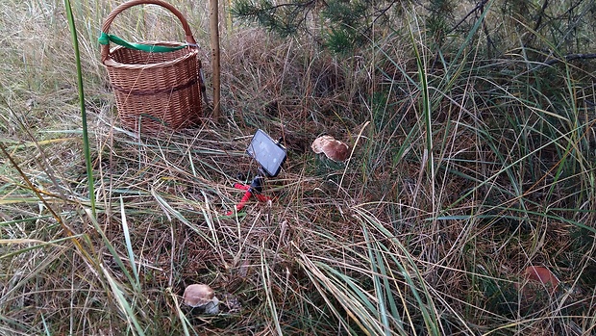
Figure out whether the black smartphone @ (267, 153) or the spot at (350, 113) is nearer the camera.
the black smartphone @ (267, 153)
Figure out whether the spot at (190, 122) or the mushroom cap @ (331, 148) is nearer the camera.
the mushroom cap @ (331, 148)
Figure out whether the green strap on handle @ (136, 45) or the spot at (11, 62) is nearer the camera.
the green strap on handle @ (136, 45)
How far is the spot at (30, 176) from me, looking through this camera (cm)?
222.7 centimetres
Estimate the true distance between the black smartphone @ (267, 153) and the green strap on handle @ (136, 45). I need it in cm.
62.4 centimetres
